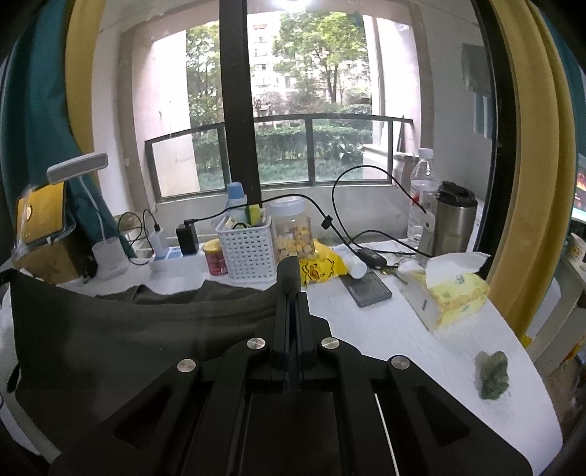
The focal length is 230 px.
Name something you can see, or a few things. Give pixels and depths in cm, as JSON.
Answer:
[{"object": "worktop", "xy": [403, 329], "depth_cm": 28.2}, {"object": "basket", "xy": [249, 252], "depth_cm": 40.4}]

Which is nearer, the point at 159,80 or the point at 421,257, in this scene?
the point at 421,257

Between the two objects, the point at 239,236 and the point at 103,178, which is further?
the point at 103,178

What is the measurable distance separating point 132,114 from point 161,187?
80.5 cm

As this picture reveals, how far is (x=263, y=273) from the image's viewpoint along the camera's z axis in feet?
1.39

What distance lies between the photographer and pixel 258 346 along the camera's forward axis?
7.5 centimetres

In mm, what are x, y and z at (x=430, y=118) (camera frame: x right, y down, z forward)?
(1249, -1083, 1512)

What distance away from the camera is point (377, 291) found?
0.36 metres

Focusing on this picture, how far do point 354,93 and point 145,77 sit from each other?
1973 mm

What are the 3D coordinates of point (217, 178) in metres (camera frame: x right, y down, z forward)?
(-0.676, -0.570, 1.980)

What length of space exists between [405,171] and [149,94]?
244.6 cm

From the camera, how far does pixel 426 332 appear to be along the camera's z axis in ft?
0.87

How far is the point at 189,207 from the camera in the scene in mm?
1848

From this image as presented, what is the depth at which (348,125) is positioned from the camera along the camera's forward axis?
186.2 centimetres

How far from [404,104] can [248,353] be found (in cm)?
228.8

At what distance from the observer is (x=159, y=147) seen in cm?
174.5

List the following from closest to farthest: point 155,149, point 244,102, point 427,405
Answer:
point 427,405
point 244,102
point 155,149

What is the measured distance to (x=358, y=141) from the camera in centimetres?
195.1
